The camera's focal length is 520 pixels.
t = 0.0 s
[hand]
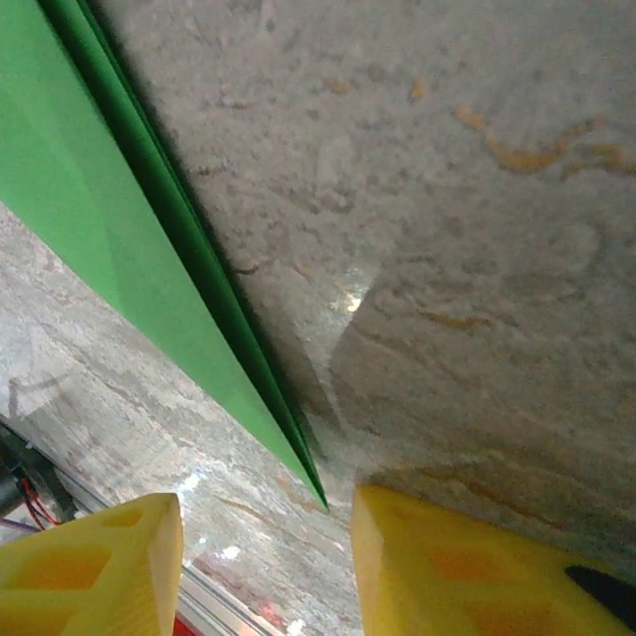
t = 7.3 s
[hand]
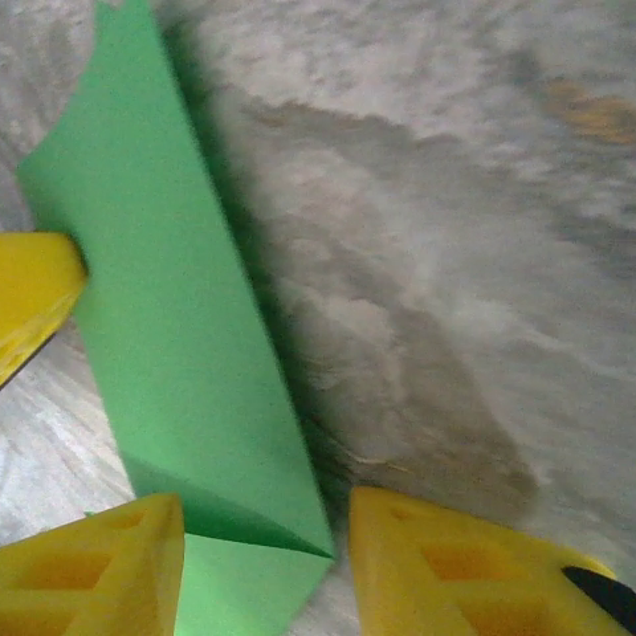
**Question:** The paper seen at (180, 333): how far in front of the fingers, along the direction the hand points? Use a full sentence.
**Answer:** The forward offset of the paper seen at (180, 333) from the gripper's fingertips along the tool axis is 1.3 inches.

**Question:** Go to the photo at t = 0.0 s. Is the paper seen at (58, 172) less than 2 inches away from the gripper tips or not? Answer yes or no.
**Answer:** No.

